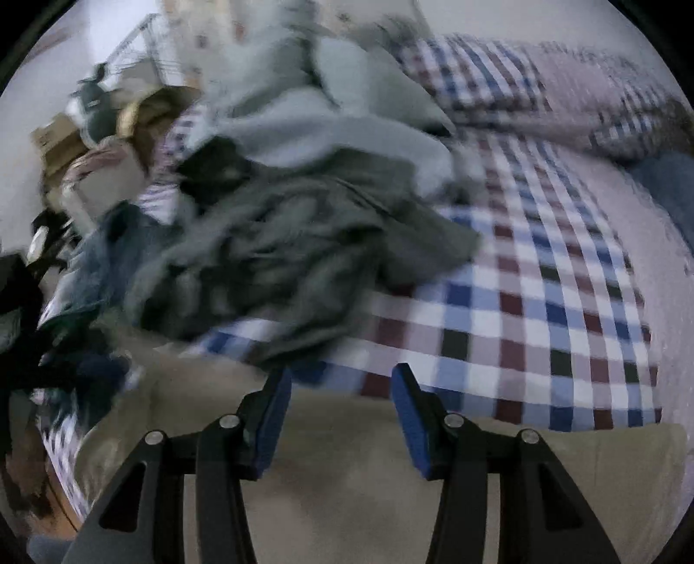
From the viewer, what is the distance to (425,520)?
109 mm

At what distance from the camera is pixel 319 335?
0.182 m

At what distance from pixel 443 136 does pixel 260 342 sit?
0.382m

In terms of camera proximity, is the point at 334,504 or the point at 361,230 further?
the point at 361,230

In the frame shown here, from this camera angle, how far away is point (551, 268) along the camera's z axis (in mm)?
211

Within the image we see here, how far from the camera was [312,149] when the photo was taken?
280 mm

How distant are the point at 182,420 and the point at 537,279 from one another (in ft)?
1.098

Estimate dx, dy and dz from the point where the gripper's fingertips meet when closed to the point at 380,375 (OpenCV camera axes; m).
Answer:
(0.025, 0.016, 0.050)

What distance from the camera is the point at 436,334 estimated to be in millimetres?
193

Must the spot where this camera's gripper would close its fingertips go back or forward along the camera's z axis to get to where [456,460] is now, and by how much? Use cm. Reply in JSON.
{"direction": "back", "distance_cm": 7.2}

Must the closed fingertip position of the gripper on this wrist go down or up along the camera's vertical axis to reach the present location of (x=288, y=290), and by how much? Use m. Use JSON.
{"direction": "up", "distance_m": 0.044}

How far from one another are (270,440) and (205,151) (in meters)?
0.383

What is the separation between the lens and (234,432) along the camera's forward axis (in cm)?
6.8

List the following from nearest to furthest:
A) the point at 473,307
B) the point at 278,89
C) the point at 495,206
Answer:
the point at 473,307 → the point at 495,206 → the point at 278,89

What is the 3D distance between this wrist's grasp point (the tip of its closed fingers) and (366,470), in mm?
68

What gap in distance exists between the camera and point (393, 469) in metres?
0.134

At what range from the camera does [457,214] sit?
0.888 ft

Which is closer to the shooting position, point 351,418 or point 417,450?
point 417,450

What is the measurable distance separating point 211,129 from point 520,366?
2.400 feet

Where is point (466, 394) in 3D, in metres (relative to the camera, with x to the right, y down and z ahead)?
(0.085, 0.065, 0.162)

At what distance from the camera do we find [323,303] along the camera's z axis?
0.194 meters

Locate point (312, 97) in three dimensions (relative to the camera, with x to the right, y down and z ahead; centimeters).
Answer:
(-4.4, -30.3, 31.4)

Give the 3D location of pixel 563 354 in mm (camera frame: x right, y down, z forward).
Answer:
(182, 45, 161)

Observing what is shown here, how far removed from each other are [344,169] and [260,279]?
0.480 ft

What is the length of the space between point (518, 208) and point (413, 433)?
0.320 meters

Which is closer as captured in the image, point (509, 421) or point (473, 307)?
point (509, 421)

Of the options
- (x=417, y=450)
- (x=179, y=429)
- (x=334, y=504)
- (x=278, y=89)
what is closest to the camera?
(x=417, y=450)
